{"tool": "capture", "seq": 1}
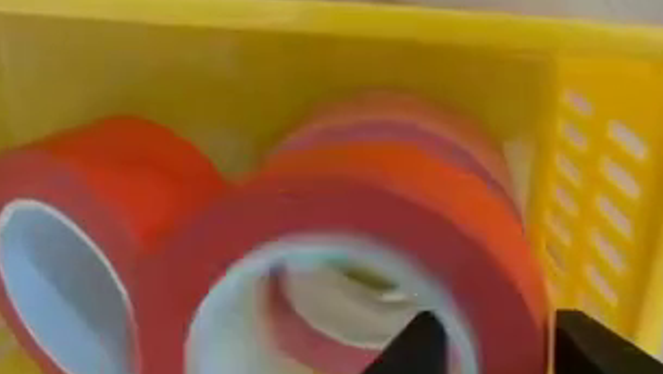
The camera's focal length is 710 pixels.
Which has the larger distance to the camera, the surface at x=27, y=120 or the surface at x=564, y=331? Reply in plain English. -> The surface at x=27, y=120 is farther.
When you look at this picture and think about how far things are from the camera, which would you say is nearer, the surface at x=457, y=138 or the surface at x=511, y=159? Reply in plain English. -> The surface at x=457, y=138 is closer.
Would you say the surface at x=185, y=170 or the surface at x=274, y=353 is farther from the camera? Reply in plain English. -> the surface at x=185, y=170
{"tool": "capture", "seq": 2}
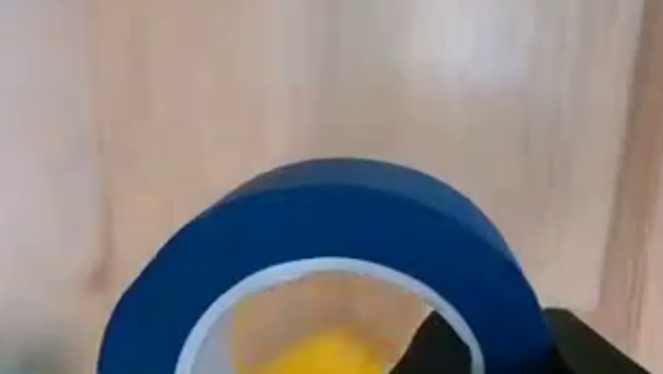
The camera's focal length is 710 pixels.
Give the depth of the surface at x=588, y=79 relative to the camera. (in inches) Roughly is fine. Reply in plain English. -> That's 6 inches.
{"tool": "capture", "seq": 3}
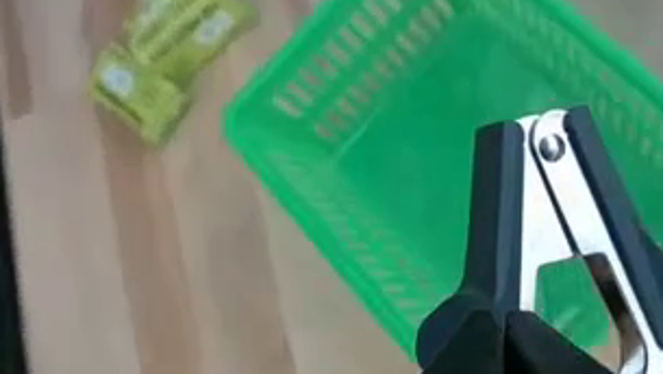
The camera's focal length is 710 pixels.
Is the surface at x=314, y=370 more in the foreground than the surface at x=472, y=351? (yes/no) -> No
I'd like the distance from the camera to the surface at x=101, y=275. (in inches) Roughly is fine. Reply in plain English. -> The surface at x=101, y=275 sits about 14 inches away.
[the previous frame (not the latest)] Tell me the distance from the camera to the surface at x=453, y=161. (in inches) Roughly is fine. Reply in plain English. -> It's about 7 inches away.
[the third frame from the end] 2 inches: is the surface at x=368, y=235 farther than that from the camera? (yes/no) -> Yes
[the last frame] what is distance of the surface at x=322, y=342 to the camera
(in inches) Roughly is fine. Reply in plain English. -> It's roughly 12 inches from the lens.
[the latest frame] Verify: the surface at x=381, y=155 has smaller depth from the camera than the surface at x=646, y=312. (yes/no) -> No
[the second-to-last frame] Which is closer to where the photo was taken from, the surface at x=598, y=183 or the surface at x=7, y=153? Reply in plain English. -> The nearer one is the surface at x=598, y=183.
